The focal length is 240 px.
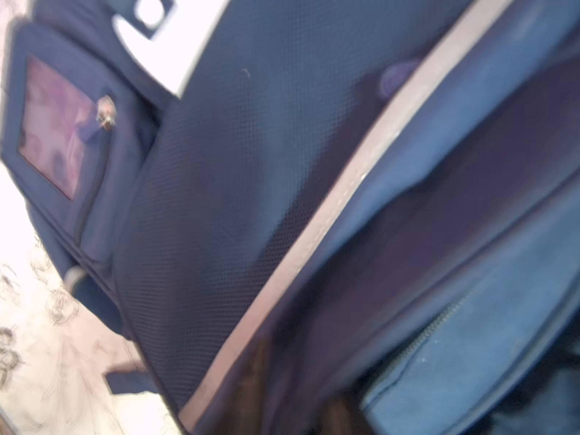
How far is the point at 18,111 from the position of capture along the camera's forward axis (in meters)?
0.20

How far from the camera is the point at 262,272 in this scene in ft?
0.36

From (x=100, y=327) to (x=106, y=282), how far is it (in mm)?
144

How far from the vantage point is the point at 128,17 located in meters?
0.13

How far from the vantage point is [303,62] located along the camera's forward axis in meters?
0.10

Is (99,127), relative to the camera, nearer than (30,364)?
Yes

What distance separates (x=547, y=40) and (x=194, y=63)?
13.1cm

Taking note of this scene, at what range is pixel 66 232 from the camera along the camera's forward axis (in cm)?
19.2

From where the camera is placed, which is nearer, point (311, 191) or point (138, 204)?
point (311, 191)

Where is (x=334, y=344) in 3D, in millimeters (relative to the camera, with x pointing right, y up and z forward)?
(14, -37, 78)

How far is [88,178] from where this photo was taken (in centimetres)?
16.9

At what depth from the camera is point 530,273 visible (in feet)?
0.25

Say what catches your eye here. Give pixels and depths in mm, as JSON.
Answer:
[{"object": "bag", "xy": [258, 188], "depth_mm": 108}]

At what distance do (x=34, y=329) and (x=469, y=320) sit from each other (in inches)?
17.33

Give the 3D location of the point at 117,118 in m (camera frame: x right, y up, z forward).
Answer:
(-0.102, 0.055, 0.144)

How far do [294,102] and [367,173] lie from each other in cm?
4.2

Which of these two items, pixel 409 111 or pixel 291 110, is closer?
pixel 409 111

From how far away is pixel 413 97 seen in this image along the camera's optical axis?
0.07m
